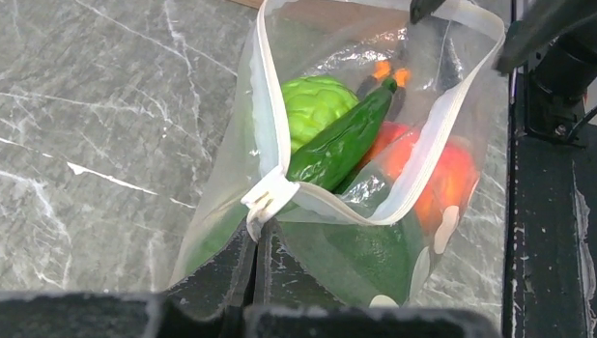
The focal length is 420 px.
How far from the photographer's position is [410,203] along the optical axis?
0.163m

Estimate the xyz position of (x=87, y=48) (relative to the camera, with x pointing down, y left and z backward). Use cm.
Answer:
(-15.0, 26.4, -51.0)

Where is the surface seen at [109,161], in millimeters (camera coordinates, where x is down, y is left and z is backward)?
(-7, 191, -412)

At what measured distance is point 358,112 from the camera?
0.216m

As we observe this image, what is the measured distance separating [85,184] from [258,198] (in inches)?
12.80

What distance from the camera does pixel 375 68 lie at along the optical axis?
23.7 centimetres

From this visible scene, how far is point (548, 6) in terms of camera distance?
143 mm

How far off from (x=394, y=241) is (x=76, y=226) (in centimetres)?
30.6

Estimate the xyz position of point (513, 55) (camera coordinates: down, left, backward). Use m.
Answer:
(-0.041, -0.077, -0.152)

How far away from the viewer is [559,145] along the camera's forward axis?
49.3cm

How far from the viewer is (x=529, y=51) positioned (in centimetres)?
15.2

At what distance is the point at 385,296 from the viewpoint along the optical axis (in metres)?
0.186

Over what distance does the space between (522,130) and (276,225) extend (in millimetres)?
463

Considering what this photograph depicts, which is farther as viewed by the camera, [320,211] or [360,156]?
[360,156]

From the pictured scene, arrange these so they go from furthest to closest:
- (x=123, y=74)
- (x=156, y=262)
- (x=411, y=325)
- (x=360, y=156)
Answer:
(x=123, y=74) → (x=156, y=262) → (x=360, y=156) → (x=411, y=325)

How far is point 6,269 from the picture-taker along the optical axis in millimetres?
335

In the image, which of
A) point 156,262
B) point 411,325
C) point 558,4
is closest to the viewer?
point 411,325

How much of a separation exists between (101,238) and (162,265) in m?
0.062

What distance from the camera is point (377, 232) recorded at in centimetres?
17.2

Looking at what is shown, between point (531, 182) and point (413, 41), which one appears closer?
point (413, 41)

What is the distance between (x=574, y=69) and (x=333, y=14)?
413mm

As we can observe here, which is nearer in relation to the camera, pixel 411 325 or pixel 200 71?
pixel 411 325

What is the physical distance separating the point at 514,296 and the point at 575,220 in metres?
0.120
